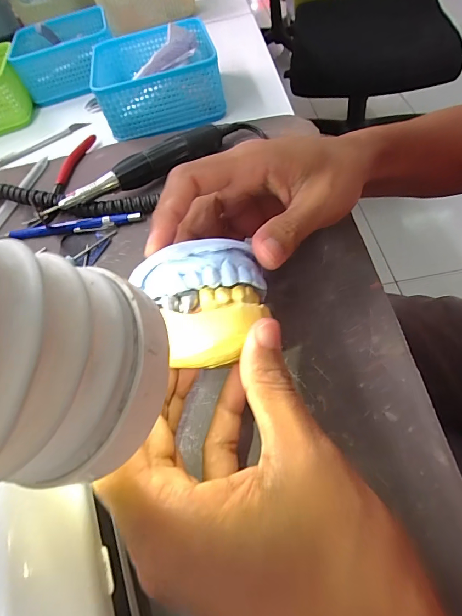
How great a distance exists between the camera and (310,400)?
0.21 m

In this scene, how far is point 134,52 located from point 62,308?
1.511ft

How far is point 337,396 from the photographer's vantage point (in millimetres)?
211

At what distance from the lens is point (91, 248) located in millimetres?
303

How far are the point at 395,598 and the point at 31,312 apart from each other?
0.403 ft

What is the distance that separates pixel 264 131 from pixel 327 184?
191 millimetres

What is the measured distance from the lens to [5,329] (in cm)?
7.4

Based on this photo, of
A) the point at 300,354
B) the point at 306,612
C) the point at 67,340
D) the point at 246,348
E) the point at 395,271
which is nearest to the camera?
the point at 67,340

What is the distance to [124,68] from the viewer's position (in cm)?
43.1

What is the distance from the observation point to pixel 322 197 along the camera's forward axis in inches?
7.73

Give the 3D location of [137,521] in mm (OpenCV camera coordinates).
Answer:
(-28, 63, 122)

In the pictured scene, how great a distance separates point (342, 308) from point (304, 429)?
4.68 inches

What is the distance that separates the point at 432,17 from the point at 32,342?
1.46 m

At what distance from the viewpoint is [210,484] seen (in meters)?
0.13

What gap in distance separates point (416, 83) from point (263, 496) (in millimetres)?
1198

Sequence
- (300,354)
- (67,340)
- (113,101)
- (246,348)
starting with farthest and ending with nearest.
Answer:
1. (113,101)
2. (300,354)
3. (246,348)
4. (67,340)

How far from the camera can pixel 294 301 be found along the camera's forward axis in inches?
9.74

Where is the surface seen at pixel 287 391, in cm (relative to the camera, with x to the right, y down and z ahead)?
(2.1, 3.0, 14.6)

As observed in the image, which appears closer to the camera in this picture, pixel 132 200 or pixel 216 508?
pixel 216 508

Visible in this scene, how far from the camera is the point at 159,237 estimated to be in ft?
0.57

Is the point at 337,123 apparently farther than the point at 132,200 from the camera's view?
Yes

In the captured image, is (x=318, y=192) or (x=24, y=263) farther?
(x=318, y=192)

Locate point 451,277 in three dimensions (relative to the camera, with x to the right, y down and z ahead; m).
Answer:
(0.656, -0.097, 1.119)
